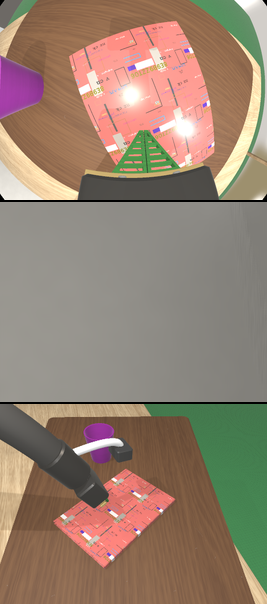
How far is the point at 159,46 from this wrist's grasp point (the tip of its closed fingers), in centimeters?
9.6

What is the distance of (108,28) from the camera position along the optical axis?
10.8 centimetres

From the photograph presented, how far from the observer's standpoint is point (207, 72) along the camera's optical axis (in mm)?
120

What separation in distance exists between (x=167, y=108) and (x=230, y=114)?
14.8cm

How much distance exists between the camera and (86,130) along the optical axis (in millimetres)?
117

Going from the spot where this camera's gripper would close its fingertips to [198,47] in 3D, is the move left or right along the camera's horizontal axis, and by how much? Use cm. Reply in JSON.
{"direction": "right", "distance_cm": 8.7}

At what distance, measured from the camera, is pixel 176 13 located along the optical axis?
111 millimetres

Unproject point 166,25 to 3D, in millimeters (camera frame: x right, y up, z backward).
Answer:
(43, 97, -103)

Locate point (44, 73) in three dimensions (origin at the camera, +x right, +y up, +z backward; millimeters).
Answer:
(-132, 40, -107)

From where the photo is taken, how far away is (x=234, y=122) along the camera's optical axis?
133mm

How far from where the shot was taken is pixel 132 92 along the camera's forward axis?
10.7 centimetres

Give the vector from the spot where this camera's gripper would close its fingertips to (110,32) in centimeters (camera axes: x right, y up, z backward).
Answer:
(-4.0, 11.9, -1.1)

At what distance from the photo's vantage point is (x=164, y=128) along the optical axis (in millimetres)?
112

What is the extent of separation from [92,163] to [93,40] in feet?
0.557

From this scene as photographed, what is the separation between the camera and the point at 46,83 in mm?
108

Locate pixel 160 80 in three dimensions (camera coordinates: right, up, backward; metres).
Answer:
(0.030, 0.022, -0.108)

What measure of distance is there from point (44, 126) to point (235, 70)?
0.361 m

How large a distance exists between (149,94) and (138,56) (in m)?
0.043

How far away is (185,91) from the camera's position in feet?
0.362

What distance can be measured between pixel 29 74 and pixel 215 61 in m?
0.271

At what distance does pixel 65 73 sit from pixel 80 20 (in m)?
0.085
